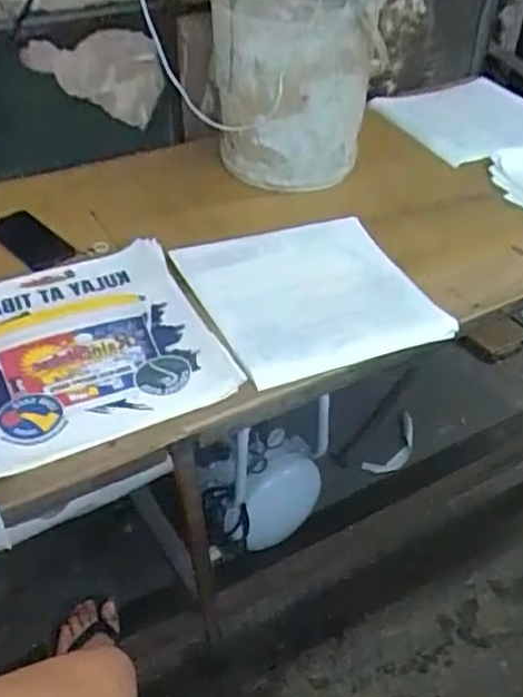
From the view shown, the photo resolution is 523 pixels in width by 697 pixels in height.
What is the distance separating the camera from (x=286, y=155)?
4.178 feet

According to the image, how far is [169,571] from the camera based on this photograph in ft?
5.03

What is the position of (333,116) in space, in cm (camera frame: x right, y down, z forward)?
(11.7, -37.0, 115.9)

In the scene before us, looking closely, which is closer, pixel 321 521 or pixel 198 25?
pixel 198 25

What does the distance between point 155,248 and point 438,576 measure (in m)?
0.96

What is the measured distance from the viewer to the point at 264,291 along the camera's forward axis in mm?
1036

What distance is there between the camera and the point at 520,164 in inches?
55.79

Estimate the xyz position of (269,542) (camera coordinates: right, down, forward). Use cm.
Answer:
(1.8, 42.5, 147.7)

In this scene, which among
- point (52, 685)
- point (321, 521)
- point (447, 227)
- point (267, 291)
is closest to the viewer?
point (52, 685)

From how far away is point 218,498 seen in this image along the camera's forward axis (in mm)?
1377

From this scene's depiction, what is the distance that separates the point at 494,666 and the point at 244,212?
1023 millimetres

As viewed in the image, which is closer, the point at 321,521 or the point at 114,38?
the point at 114,38

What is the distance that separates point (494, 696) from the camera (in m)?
1.29

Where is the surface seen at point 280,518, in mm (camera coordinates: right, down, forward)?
(42, 365, 1455)

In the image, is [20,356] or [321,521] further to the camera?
[321,521]

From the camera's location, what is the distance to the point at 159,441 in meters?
0.84

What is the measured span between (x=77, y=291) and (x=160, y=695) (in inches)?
31.89

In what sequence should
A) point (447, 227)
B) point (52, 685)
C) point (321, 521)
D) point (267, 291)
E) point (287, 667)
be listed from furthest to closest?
point (321, 521) > point (287, 667) > point (447, 227) > point (267, 291) > point (52, 685)

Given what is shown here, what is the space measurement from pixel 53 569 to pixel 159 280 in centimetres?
81.3

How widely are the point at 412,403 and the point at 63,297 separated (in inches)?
45.59

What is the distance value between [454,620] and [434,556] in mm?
149

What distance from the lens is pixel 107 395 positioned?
879 mm

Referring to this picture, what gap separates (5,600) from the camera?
4.934ft
